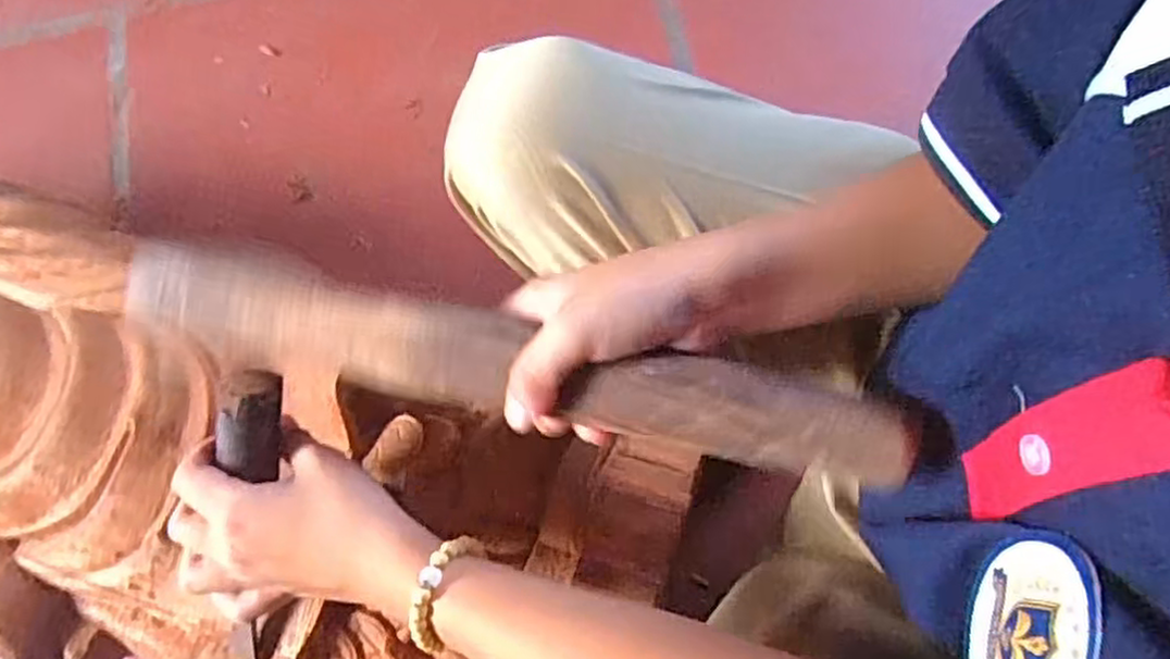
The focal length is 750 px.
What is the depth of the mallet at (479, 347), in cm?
30.3
